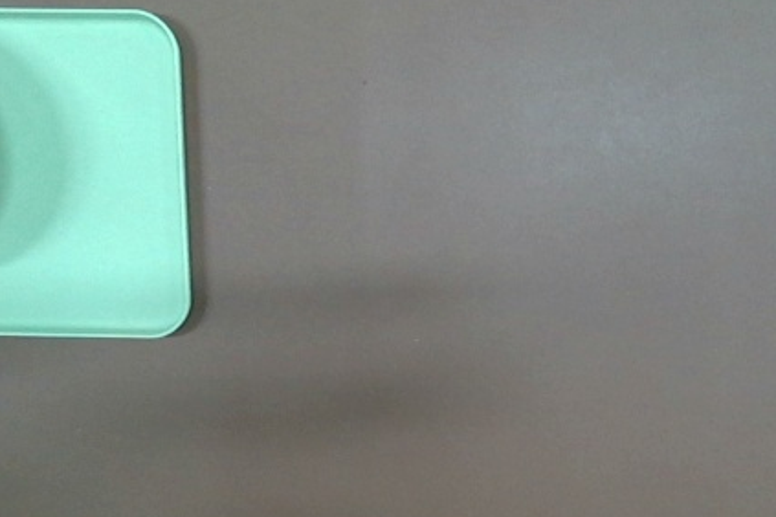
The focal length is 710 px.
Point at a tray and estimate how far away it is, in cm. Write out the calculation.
Pixel: (70, 246)
Edge pixels: (35, 10), (35, 334)
Size in the image = 334 − 10 = 324 px
Actual size ≈ 26.8 cm
Distance from the camera = focal length × actual size ÷ size in the image = 710 × 26.8 ÷ 324 = 58.7 cm
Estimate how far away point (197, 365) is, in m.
0.614
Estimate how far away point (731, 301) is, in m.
0.593
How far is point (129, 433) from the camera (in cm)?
62.5
